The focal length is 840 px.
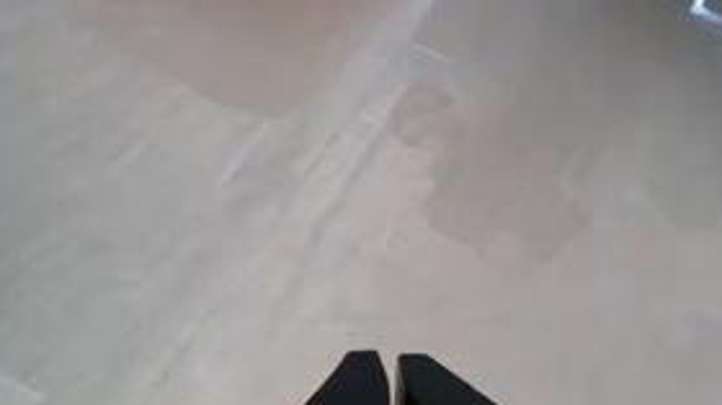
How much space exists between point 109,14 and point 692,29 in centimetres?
41.3

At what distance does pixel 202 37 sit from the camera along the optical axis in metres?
0.411

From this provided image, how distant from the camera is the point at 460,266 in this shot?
34.1cm

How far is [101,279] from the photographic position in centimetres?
28.4

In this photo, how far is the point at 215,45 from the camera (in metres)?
0.408

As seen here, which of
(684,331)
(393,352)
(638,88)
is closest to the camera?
(393,352)

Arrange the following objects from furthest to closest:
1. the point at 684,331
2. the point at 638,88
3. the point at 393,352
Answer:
1. the point at 638,88
2. the point at 684,331
3. the point at 393,352

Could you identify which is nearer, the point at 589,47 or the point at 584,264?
the point at 584,264

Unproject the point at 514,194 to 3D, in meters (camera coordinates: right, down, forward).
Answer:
(0.070, -0.003, 0.390)

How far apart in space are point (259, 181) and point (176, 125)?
4.6 centimetres

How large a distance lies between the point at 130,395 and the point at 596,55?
1.248ft

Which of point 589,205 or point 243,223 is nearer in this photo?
point 243,223

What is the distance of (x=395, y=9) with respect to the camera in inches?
19.53

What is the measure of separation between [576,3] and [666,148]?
15.9 centimetres

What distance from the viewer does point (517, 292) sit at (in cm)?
34.0

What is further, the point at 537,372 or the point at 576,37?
the point at 576,37

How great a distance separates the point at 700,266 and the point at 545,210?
3.00 inches

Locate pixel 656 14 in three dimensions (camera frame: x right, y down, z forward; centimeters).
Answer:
(20.9, -13.3, 61.3)

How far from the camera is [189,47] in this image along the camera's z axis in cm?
40.2

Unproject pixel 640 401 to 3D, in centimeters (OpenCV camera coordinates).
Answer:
(10.5, 7.5, 31.9)

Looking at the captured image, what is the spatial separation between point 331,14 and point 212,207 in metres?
0.184

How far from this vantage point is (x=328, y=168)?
36.3cm

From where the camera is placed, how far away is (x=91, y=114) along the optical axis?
34.3 centimetres
